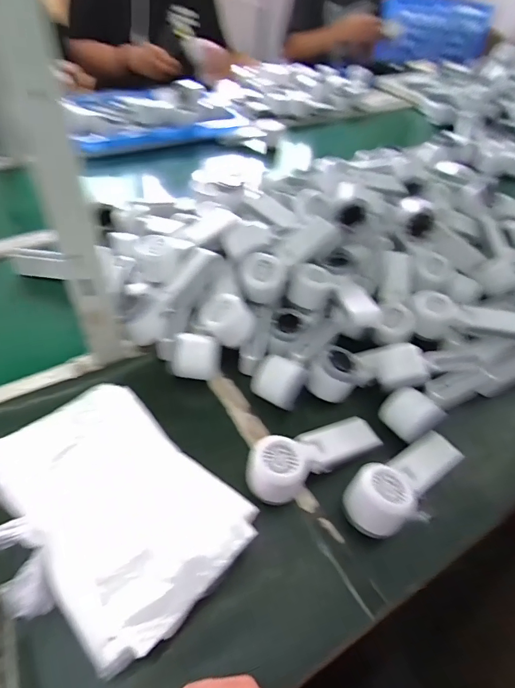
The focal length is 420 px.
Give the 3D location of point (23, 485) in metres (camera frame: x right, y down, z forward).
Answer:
(-0.222, 0.134, 0.398)

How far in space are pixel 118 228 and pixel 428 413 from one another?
1.964 feet

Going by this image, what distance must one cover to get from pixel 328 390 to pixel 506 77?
1429 mm

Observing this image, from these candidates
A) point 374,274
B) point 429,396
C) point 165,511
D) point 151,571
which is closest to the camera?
point 151,571

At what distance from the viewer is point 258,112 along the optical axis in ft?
4.16

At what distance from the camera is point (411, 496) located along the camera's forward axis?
0.43 metres

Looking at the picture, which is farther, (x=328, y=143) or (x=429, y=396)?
(x=328, y=143)

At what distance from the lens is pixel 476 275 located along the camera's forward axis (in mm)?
724

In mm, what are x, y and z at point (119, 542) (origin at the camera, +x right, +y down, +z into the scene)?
(-128, 183, 390)

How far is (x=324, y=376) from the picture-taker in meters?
0.54

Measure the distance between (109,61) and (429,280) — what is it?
1372mm

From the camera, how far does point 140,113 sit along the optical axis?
1.10 metres

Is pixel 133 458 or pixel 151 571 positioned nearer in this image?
pixel 151 571

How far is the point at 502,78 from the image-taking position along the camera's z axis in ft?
4.50

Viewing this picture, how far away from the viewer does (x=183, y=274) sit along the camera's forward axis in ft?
1.97

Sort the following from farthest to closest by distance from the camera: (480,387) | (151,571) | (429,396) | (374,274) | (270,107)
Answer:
(270,107) > (374,274) > (480,387) > (429,396) > (151,571)

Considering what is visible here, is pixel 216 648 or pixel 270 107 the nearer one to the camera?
pixel 216 648

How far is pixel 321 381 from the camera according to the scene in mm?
542

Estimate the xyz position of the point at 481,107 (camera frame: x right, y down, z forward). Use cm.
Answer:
(65.9, -69.3, 123.6)

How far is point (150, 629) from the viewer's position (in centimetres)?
34.5

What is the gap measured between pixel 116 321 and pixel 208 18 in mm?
1608

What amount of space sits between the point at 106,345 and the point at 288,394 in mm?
242

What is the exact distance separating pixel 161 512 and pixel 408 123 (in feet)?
4.80
